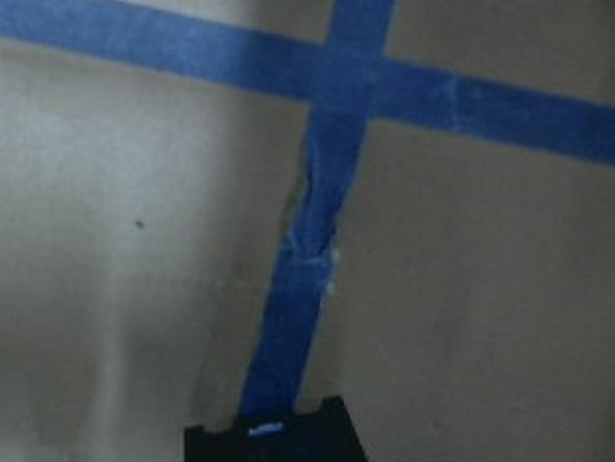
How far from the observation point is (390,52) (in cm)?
15.4

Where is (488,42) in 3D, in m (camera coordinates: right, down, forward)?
(0.030, -0.032, 0.156)

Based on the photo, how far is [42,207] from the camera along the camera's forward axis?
152 millimetres

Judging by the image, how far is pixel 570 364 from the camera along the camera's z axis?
174mm

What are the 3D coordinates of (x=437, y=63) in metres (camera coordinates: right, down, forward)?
(0.022, -0.028, 0.156)

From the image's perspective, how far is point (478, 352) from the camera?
0.171m

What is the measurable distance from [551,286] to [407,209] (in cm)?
3.0

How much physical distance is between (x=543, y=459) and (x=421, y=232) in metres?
0.050

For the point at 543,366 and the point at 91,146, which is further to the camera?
the point at 543,366

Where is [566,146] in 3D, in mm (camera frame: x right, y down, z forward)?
(44, -15, 163)

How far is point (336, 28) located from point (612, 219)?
0.195 ft

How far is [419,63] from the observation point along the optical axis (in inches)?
6.12

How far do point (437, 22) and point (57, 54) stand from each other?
63 millimetres

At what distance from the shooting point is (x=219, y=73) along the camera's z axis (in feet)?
0.495

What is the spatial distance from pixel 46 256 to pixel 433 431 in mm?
78

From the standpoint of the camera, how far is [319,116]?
0.155m

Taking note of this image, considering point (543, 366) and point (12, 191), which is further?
point (543, 366)

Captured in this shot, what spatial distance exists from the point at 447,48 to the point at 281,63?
2.8 centimetres

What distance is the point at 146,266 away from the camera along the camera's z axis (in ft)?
0.517

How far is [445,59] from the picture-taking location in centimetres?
15.6
